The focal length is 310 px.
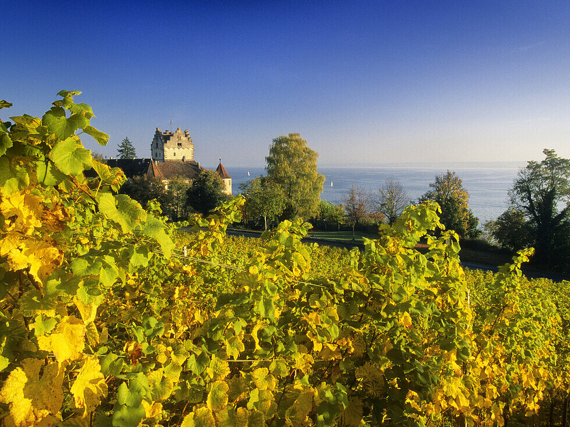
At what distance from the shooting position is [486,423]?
2.83m

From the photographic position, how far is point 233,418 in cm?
144

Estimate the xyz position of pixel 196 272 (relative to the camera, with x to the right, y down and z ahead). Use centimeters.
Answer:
(-101, 68, 355)

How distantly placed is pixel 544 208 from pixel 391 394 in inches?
1121

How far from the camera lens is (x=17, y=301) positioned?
136 centimetres

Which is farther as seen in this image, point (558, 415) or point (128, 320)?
point (558, 415)

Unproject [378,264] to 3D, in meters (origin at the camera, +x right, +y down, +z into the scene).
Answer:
(0.67, 0.37, 2.23)

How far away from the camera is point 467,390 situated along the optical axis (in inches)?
97.7

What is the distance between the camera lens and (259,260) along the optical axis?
6.83 ft

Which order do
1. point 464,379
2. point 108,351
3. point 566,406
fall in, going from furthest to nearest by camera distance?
point 566,406 → point 464,379 → point 108,351

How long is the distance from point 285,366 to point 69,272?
115cm

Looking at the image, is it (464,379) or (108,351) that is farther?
(464,379)

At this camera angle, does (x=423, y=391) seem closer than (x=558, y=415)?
Yes

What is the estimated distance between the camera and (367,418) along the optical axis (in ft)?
7.04

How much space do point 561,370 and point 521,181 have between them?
83.1ft

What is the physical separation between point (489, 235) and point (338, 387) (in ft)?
112

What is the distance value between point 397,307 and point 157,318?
2.08 meters

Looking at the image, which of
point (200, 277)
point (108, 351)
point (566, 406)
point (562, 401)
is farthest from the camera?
point (562, 401)

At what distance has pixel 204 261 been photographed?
7.27 feet

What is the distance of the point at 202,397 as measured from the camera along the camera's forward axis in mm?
1638

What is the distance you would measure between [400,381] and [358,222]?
3545cm

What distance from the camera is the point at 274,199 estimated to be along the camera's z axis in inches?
1143

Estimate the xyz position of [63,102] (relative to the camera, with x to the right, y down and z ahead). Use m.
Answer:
(-0.78, -0.39, 1.09)
